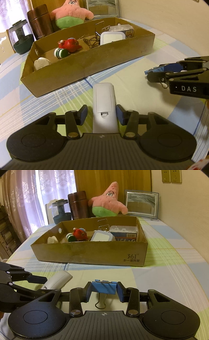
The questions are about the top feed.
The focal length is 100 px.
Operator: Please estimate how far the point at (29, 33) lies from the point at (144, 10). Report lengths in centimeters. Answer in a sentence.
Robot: The segment joining the point at (29, 33) and the point at (144, 10) has a length of 62.1 cm.
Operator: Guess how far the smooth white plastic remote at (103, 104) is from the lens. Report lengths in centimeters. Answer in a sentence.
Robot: The distance from the camera to the smooth white plastic remote at (103, 104) is 14.8 cm.
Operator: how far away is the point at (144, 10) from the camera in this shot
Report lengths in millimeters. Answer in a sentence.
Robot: The point at (144, 10) sits 386 mm from the camera.
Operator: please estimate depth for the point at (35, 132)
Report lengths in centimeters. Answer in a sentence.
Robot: From the viewpoint of this photo, the point at (35, 132) is 5.3 cm away.
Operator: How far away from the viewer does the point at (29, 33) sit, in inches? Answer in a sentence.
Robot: Seen from the camera, the point at (29, 33) lies at a depth of 13.5 in.
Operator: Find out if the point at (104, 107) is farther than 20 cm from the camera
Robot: nope
